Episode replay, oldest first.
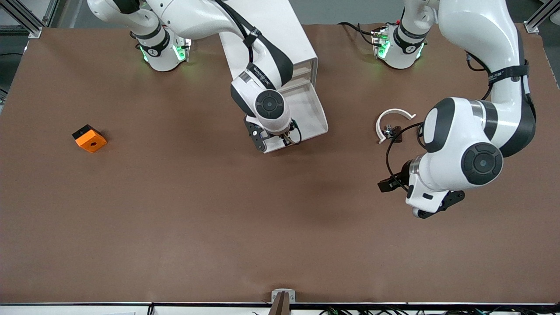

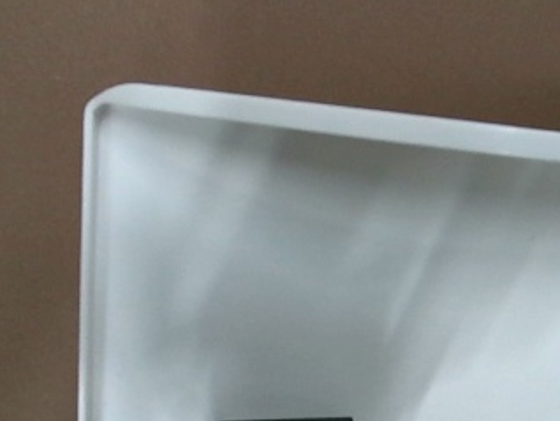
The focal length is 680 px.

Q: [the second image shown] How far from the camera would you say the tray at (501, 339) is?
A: 18 cm
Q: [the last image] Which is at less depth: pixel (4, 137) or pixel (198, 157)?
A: Pixel (198, 157)
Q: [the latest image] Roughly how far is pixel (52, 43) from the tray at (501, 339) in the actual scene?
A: 16 cm
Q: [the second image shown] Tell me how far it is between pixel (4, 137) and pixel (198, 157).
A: 10 cm
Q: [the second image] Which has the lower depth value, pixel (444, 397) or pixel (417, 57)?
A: Pixel (444, 397)
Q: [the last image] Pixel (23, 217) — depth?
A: 23 cm
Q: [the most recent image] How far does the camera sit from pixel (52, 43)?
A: 22 cm
